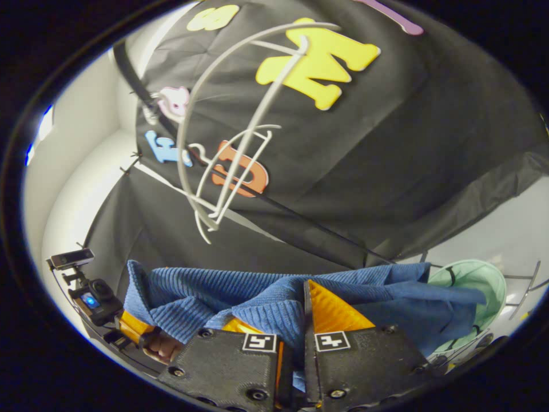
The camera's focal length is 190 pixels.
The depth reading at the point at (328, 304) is 103 millimeters.
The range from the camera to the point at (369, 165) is 594 millimeters.
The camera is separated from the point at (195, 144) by 782 millimeters.
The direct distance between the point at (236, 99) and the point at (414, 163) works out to 719 millimeters.
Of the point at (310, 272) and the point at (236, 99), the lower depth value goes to the point at (236, 99).
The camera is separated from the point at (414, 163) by 521 millimeters.
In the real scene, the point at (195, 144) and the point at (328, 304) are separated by 900 millimeters, point to point.
